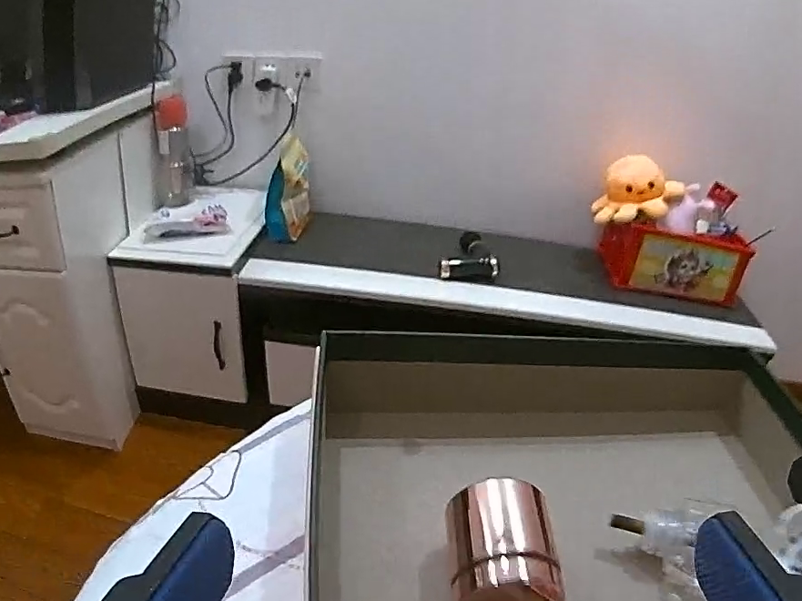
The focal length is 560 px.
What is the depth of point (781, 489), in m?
0.30
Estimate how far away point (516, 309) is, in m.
1.07
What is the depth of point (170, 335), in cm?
108.9
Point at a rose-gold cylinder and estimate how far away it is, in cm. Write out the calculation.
Location: (500, 538)
Opposite edges: (450, 559), (555, 548)
Span in pixels = √((555 - 450)² + (559 - 548)²) = 106 px
True span ≈ 4.1 cm
Depth = focal length · true span / span in pixels = 560 · 4.1 / 106 = 21.7 cm
